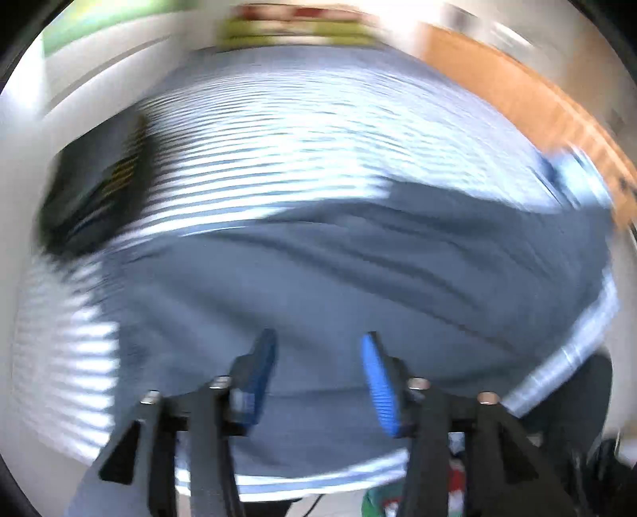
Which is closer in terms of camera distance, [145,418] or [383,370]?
[145,418]

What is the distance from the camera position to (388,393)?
0.073 metres

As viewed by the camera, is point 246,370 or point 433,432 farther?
point 246,370

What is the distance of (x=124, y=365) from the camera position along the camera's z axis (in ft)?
0.564

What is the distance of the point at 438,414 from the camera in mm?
57

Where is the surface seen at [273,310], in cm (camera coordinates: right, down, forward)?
(-4.2, 3.8, 21.2)

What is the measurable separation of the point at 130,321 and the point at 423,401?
0.868 ft

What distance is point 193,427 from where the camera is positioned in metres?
0.053

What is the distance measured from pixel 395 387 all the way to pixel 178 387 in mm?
186

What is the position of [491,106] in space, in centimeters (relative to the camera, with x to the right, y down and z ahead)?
(69.8, -66.3, 66.6)

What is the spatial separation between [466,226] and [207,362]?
337 mm

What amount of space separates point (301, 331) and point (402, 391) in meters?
0.139

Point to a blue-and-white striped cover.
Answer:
(299, 151)

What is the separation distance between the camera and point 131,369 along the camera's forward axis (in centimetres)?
17.2

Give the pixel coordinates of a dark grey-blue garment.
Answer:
[358,278]

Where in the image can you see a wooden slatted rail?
[537,107]

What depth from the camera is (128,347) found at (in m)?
0.182

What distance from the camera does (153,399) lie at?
6.1 centimetres

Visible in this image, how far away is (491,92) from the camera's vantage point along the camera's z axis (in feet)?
2.074

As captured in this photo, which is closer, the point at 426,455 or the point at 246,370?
the point at 426,455
